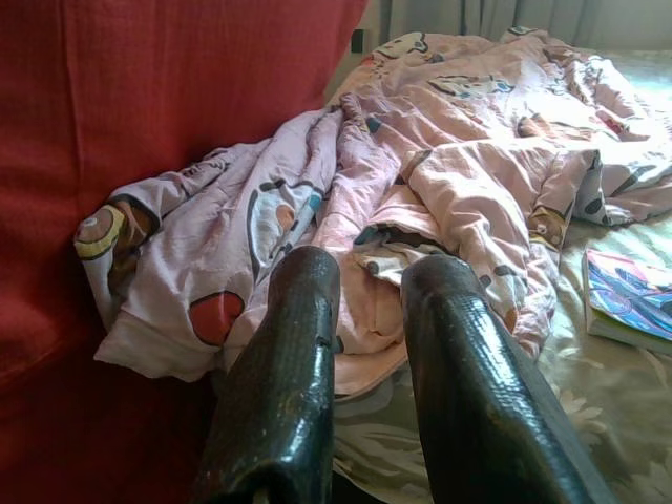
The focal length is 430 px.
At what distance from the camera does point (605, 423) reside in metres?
0.376

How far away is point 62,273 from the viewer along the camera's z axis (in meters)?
0.389

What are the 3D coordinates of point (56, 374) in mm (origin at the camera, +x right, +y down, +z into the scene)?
(-271, 115, 402)

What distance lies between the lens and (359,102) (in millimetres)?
880

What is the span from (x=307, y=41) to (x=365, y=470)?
0.592 m

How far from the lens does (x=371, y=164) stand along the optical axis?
631mm

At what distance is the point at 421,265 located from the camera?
97mm

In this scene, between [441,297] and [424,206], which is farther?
[424,206]

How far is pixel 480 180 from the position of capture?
0.501 metres

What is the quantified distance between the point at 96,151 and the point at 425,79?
33.40 inches

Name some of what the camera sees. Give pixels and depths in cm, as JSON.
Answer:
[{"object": "crumpled pink cartoon-print blanket", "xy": [440, 179], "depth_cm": 50.3}]

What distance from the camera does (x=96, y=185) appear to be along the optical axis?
39.7 cm

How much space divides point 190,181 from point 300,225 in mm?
137

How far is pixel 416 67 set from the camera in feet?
3.522

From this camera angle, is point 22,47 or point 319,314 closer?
point 319,314

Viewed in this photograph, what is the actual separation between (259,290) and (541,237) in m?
0.331

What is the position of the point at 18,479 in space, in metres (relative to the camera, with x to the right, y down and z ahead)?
(-0.300, 0.210, 0.394)

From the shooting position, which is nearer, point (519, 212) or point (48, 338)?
point (48, 338)
